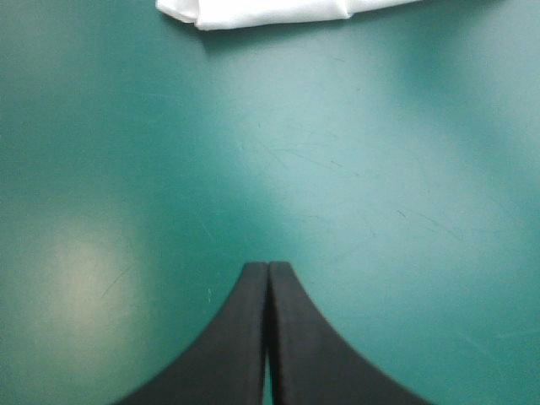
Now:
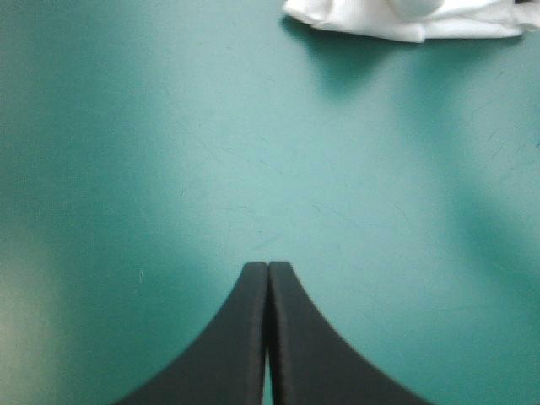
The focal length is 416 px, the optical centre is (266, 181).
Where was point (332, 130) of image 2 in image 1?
[418, 117]
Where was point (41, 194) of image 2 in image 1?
[102, 214]
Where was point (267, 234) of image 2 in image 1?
[343, 245]
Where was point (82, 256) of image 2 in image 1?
[148, 277]
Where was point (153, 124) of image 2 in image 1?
[209, 128]
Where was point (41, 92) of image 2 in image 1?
[90, 102]
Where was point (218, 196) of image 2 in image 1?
[285, 205]
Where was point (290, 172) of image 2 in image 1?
[368, 172]
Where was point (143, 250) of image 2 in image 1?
[210, 268]
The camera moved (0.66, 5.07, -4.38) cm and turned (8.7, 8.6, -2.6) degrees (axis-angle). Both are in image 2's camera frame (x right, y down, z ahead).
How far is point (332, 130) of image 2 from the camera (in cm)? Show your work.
Match in image 1: (418, 117)
Lens distortion: small
With the camera's turn undone = (418, 117) rotated by (-8.7, -8.6, 2.6) degrees = (350, 187)
Parallax in y = 187 - 130 = 57 px
Pixels from centre = 187 - 181 = 6 px
Depth = (focal length · move down - pixels from centre · move ahead) / parallax = (416 · 5.07 - 6 · (-4.38)) / 57 = (2109.12 - (-26.28)) / 57 = 2135.4 / 57 = 37.5 cm
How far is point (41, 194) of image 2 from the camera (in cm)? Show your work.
Match in image 1: (102, 214)
Lens distortion: small
With the camera's turn undone = (102, 214) rotated by (-8.7, -8.6, 2.6) degrees = (17, 274)
Parallax in y = 274 - 194 = 80 px
Pixels from centre = 274 - 181 = 93 px
Depth = (focal length · move down - pixels from centre · move ahead) / parallax = (416 · 5.07 - 93 · (-4.38)) / 80 = (2109.12 - (-407.34)) / 80 = 2516.46 / 80 = 31.5 cm
